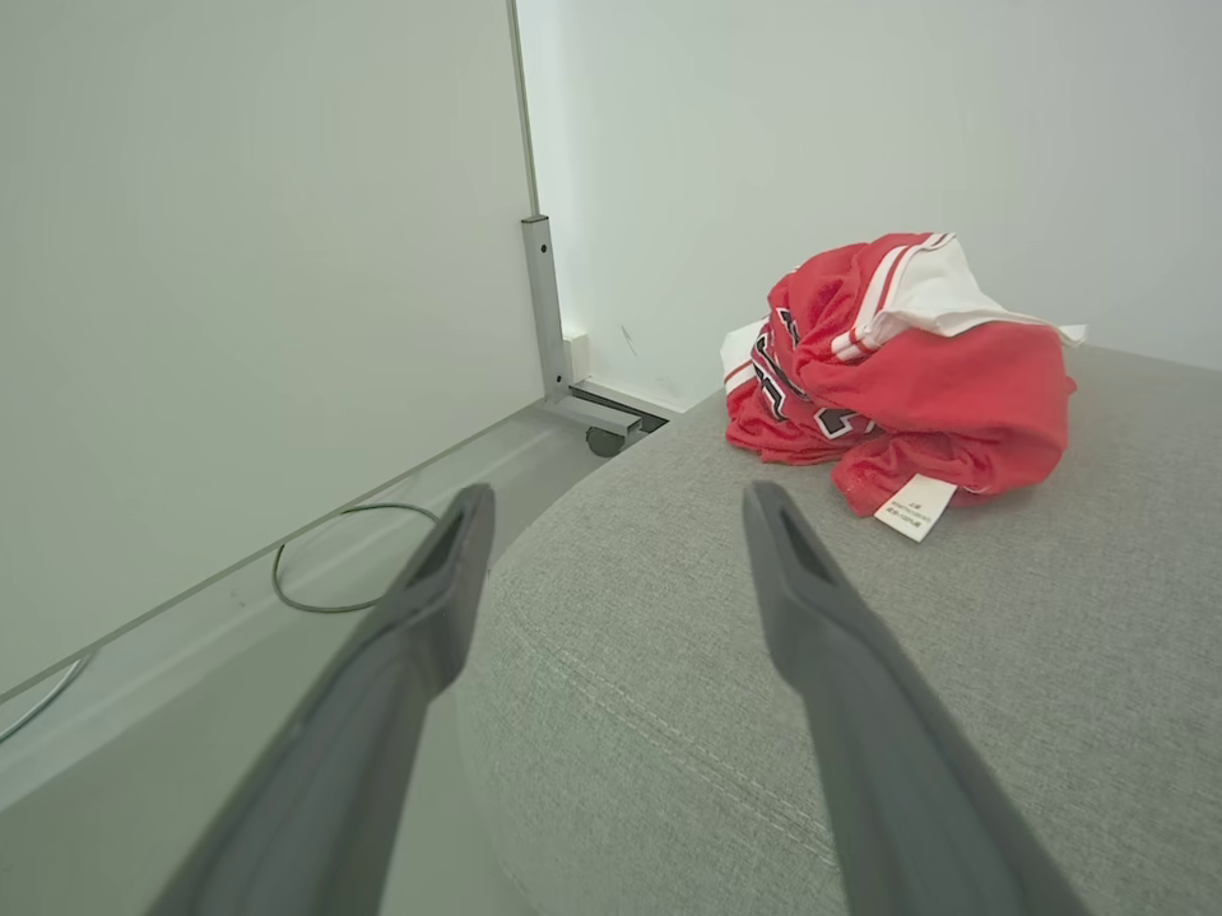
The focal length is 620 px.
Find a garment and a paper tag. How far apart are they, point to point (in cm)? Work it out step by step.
Garment: pixel (901, 382), depth ≈ 29.9 cm
Paper tag: pixel (912, 510), depth ≈ 29.9 cm
Gap across the image ≈ 6.3 cm
Depth gap = 29.9 - 29.9 = 0.0 cm
Distance = sqrt(gap across the image^2 + depth gap^2) = sqrt(6.3^2 + 0.0^2) = 6.3 cm
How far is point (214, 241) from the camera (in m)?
0.612
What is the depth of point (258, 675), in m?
0.719
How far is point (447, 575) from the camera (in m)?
0.086
